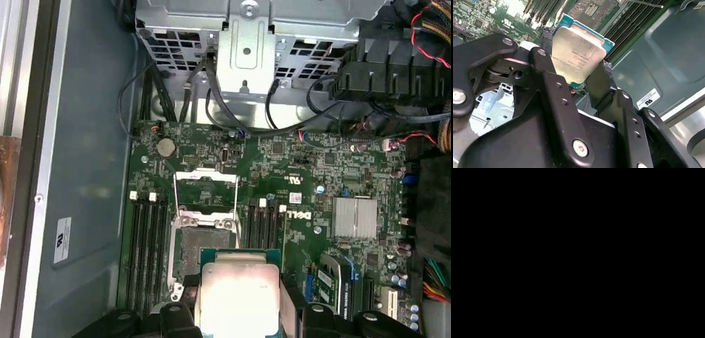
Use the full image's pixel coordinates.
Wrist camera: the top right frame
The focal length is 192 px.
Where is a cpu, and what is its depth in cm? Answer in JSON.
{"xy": [577, 54], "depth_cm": 14.5}
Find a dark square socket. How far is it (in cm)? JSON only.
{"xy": [598, 1], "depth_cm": 26.9}
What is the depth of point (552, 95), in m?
0.078
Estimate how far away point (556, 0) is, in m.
0.270
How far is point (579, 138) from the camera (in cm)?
6.5
